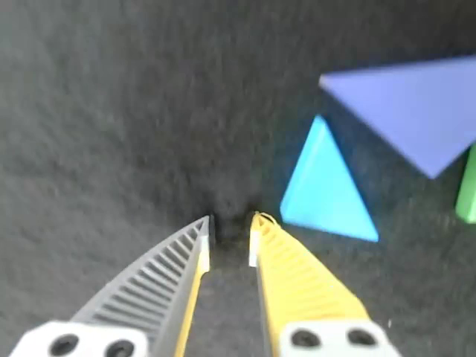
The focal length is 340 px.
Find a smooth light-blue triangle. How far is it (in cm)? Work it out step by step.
Pixel: (323, 187)
Endpoints: (280, 209), (351, 176)
Size in the image = sqrt((351 - 280)**2 + (209 - 176)**2) = 78 px
Real size ~ 2.8 cm
Distance = focal length * real size / size in the image = 340 * 2.8 / 78 = 12.2 cm
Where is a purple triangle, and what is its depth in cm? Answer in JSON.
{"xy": [416, 111], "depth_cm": 10.6}
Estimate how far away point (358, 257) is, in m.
0.138
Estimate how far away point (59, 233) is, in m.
0.132
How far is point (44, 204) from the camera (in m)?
0.126
